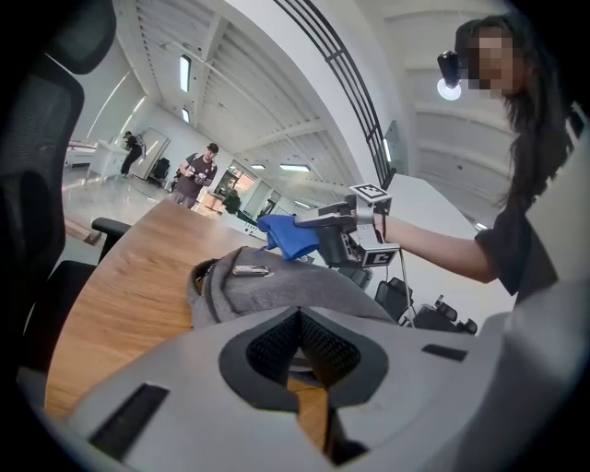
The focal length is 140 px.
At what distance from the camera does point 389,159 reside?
3081 millimetres

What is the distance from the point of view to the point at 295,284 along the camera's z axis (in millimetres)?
233

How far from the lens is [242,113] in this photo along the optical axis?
2.36 meters

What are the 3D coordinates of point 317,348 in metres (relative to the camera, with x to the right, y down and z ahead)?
(0.013, 0.074, 0.078)

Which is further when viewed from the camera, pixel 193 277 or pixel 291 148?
pixel 291 148

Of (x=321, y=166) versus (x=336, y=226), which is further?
(x=321, y=166)

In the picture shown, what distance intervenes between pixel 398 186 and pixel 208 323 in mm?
4010

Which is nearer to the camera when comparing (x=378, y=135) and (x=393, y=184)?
(x=378, y=135)

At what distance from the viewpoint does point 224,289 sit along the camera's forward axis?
0.18 metres

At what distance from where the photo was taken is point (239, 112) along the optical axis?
2.37 m

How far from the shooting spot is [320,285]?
256 millimetres

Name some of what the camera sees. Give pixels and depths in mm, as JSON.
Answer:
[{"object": "backpack", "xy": [267, 286], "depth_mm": 209}, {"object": "cloth", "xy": [287, 236], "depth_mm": 244}]

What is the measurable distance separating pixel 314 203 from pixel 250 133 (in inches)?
120.73

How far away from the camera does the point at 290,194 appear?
521.9cm

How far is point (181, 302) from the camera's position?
0.18 m

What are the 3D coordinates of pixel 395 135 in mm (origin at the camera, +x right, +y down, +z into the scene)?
(2668, -2771, 2822)

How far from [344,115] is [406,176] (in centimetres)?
250.0

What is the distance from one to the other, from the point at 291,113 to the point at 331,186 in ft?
6.95
